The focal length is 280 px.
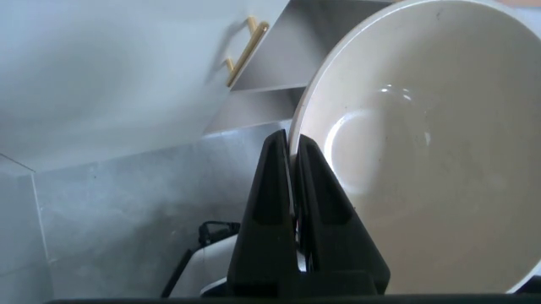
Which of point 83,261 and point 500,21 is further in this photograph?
point 83,261

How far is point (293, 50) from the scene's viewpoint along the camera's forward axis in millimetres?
669

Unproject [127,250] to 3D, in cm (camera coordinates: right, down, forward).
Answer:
(-41.3, 27.6, 78.1)

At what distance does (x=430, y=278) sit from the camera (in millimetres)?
147

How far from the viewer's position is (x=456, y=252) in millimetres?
150

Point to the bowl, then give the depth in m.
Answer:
(423,169), 0.167 m

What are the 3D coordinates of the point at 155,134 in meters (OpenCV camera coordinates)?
(-0.262, -0.045, 0.626)

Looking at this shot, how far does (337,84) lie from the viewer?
14.5 centimetres

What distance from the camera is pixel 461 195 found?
0.16 m

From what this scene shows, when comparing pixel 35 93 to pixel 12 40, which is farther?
pixel 35 93

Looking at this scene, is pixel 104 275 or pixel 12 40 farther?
pixel 104 275

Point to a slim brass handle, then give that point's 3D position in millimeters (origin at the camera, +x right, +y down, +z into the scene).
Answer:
(245, 55), at (-32, -126, 348)

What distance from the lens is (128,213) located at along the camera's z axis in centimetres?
79.7

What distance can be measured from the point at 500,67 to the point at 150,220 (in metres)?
0.87

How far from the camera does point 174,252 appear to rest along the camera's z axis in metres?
0.83

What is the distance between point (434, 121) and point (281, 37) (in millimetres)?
566

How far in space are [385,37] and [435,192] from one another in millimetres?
97

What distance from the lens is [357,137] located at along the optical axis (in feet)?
0.55

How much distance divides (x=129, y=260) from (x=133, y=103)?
55.6 cm
